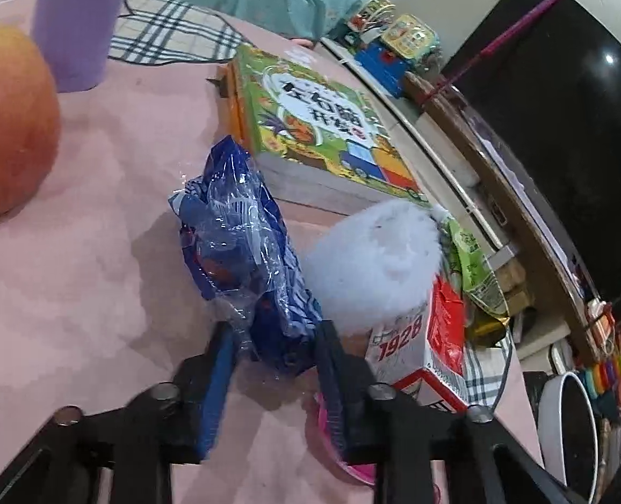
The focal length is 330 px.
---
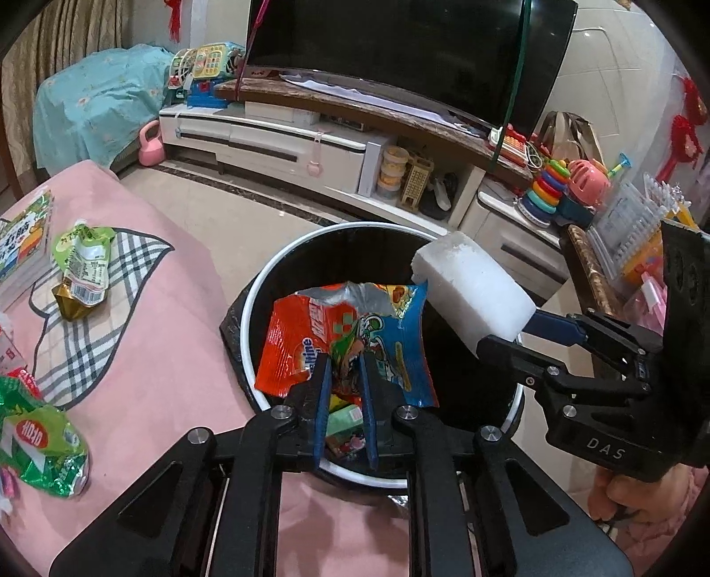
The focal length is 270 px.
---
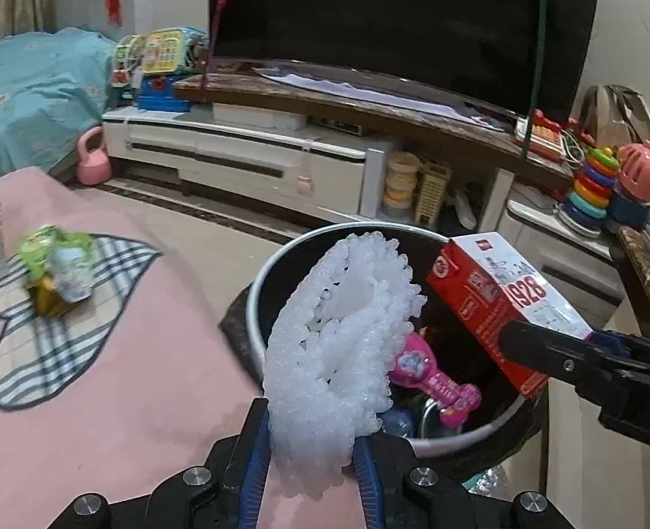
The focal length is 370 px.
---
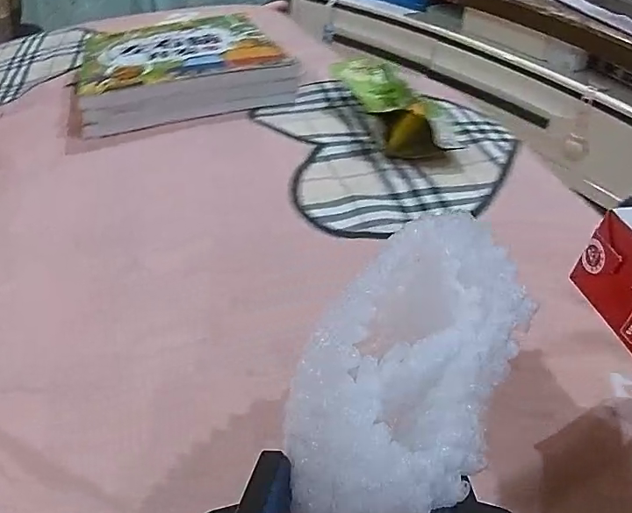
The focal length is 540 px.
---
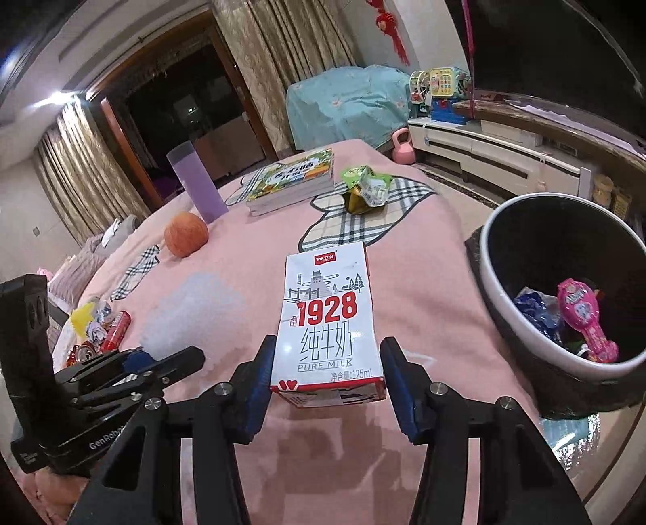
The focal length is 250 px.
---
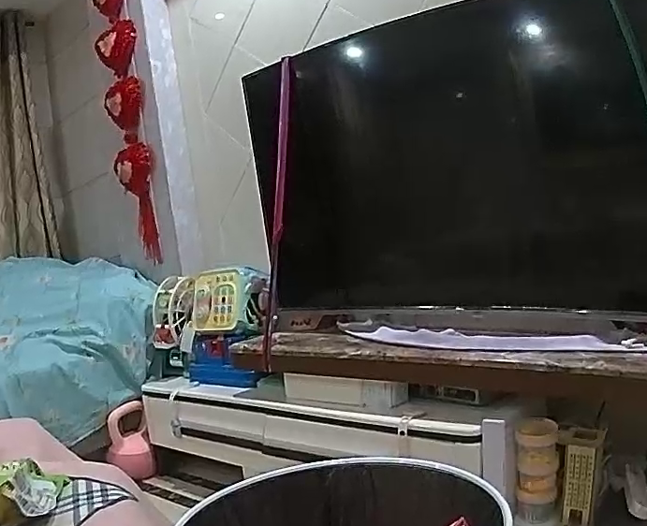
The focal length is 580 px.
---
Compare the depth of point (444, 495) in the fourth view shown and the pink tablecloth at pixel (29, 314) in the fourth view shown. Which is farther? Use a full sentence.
Comparing how far point (444, 495) in the fourth view shown and the pink tablecloth at pixel (29, 314) in the fourth view shown are from the camera, the farther is the pink tablecloth at pixel (29, 314) in the fourth view shown.

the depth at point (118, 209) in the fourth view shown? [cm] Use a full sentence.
The distance between the lens and point (118, 209) in the fourth view shown is 28.5 centimetres.

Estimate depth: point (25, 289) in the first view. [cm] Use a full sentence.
Point (25, 289) in the first view lies at roughly 9.7 centimetres from the camera.

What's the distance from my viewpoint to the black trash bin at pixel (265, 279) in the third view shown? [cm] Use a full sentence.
From where the picture was taken, the black trash bin at pixel (265, 279) in the third view shown is about 25.3 centimetres away.

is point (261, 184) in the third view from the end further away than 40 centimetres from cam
nope

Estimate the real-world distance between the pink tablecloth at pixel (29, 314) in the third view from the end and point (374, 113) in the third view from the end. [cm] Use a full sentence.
distance from the pink tablecloth at pixel (29, 314) in the third view from the end to point (374, 113) in the third view from the end is roughly 22.7 centimetres

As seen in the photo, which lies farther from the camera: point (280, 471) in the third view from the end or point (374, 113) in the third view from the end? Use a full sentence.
Seen from the camera, of point (280, 471) in the third view from the end and point (374, 113) in the third view from the end the further one is point (374, 113) in the third view from the end.

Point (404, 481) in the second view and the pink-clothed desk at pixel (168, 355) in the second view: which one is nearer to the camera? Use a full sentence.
Of the two, point (404, 481) in the second view and the pink-clothed desk at pixel (168, 355) in the second view, the one nearest the camera is point (404, 481) in the second view.

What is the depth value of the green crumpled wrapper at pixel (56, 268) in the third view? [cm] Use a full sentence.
The green crumpled wrapper at pixel (56, 268) in the third view is at a depth of 23.5 centimetres.

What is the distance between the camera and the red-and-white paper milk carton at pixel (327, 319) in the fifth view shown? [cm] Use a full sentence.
Seen from the camera, the red-and-white paper milk carton at pixel (327, 319) in the fifth view shown lies at a depth of 11.3 centimetres.

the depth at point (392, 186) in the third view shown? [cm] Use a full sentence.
Point (392, 186) in the third view shown lies at roughly 105.5 centimetres from the camera.

